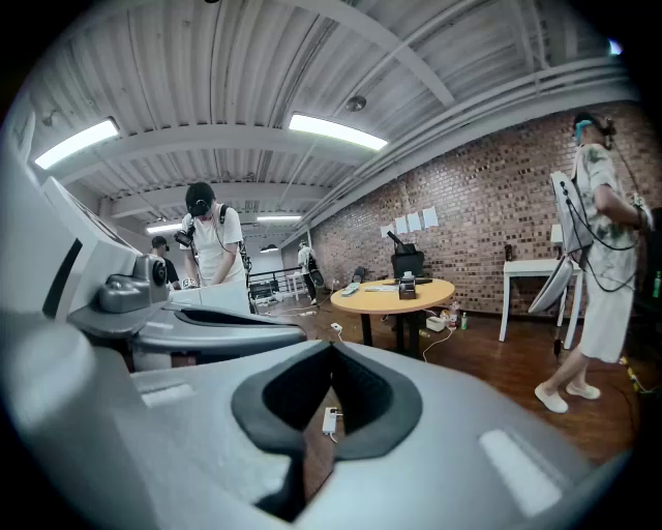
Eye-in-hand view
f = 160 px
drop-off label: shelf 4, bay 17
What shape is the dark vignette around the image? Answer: Roughly circular, like a fisheye lens
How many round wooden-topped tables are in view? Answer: There is one round wooden-topped table.
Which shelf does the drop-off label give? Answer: Shelf 4
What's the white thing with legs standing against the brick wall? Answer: A white table
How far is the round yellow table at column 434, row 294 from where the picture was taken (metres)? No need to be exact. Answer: About 0.9 metres.
